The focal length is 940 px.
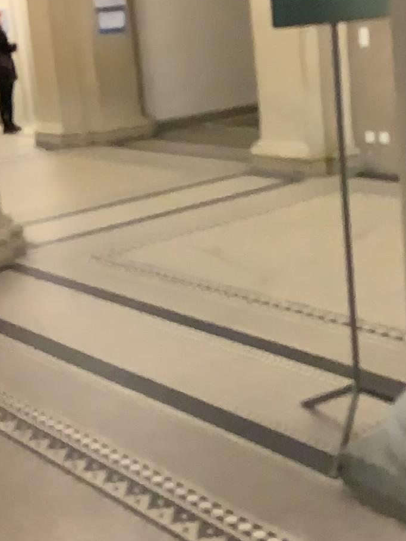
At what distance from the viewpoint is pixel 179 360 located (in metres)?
4.14

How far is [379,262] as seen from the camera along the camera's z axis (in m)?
4.89

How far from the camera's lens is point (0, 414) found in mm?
3792

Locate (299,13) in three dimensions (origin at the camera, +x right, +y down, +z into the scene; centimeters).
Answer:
(30, -79, 284)

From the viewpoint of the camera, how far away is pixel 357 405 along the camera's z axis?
3.45 metres

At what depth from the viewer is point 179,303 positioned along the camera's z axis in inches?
191

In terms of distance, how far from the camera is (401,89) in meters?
2.50

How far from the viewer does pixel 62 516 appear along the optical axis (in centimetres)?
298

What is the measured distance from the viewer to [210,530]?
9.20 feet

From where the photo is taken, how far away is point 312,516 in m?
2.81

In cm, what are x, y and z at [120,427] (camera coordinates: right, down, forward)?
(-30, 57, 357)
